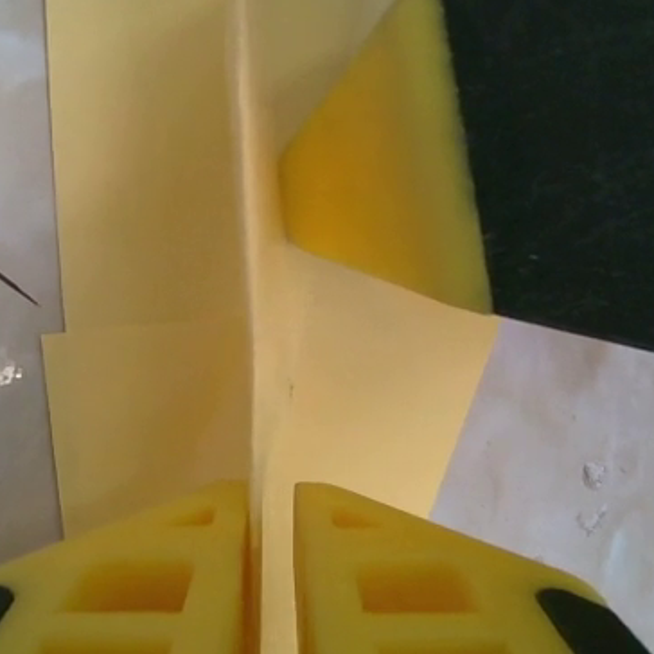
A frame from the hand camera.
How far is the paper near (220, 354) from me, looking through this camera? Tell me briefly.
The depth is 12.0 cm.

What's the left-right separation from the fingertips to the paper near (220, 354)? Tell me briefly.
For the paper near (220, 354): 1.0 cm left.

